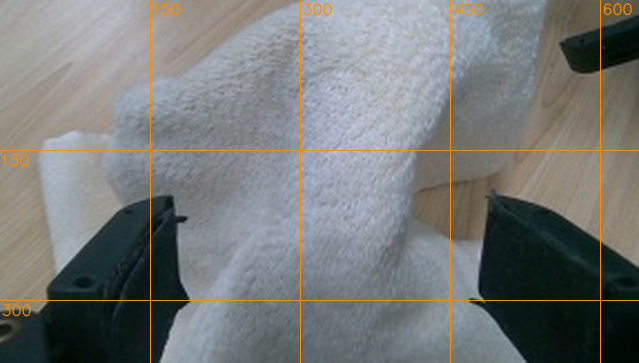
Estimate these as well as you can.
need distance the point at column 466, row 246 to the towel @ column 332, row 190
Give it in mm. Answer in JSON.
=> {"estimate_mm": 147}
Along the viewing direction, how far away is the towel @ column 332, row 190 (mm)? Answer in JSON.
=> {"estimate_mm": 126}
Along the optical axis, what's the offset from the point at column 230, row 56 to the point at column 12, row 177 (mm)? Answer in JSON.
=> {"estimate_mm": 127}
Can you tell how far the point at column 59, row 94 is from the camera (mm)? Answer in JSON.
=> {"estimate_mm": 299}
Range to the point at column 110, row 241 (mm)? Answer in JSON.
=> {"estimate_mm": 78}
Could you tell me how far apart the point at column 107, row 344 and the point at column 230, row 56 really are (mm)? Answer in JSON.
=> {"estimate_mm": 94}
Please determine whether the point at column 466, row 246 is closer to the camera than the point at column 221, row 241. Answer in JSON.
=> {"estimate": false}
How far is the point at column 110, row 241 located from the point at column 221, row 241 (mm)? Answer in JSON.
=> {"estimate_mm": 96}
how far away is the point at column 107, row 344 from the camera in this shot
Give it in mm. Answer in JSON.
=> {"estimate_mm": 65}
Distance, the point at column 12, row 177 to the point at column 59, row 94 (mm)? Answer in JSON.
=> {"estimate_mm": 63}
